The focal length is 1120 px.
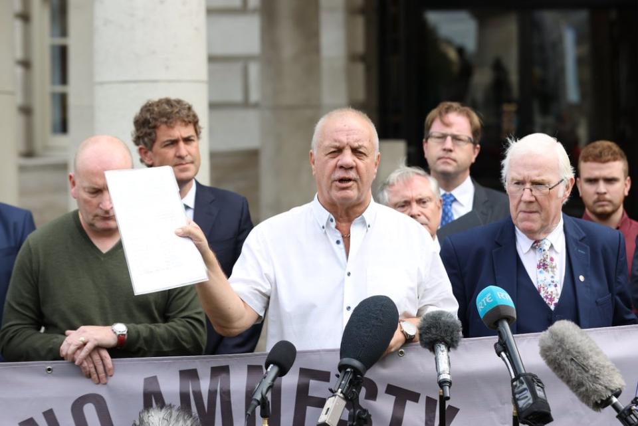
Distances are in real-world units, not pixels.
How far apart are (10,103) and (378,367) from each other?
7.53 metres

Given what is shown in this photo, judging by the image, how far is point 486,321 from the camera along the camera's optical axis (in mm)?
3781

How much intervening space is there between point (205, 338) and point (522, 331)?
4.91 feet

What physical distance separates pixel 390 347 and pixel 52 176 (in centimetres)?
1297

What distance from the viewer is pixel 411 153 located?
13.6 meters

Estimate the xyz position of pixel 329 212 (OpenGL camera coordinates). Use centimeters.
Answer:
(5, 0, -502)

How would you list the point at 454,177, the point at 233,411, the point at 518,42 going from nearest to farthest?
the point at 233,411, the point at 454,177, the point at 518,42

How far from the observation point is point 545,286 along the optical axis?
5312 millimetres

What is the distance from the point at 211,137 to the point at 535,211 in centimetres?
1141

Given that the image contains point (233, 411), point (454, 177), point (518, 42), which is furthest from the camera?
point (518, 42)

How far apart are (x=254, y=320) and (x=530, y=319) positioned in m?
1.33

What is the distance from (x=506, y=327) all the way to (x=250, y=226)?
10.3 ft

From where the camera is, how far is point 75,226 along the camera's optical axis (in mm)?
5285

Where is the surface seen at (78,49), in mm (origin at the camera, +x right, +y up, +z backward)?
(-2440, 1656, -11375)

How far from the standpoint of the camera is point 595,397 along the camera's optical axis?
373cm

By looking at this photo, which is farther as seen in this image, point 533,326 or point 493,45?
point 493,45

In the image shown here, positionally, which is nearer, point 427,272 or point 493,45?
point 427,272

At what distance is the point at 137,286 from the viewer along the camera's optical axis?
4082 mm

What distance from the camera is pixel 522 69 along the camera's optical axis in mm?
14984

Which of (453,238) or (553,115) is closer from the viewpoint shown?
(453,238)

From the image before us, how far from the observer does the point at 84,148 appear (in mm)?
5281

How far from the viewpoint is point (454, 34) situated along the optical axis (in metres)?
15.1

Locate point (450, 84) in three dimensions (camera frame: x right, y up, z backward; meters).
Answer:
(1.77, 1.73, -15.10)
